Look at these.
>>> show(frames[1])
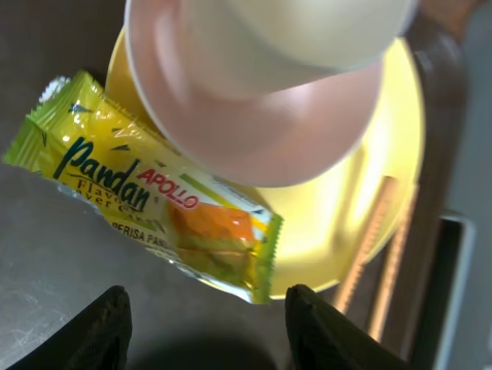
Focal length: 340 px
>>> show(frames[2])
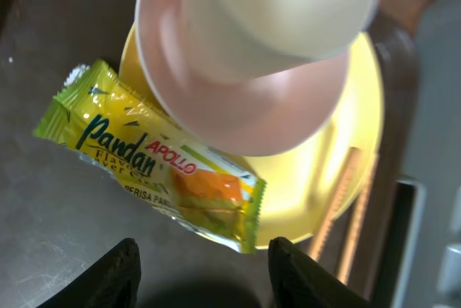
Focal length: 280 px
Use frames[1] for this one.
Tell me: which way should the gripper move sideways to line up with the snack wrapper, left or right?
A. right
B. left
B.
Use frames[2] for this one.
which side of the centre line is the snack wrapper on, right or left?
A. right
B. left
B.
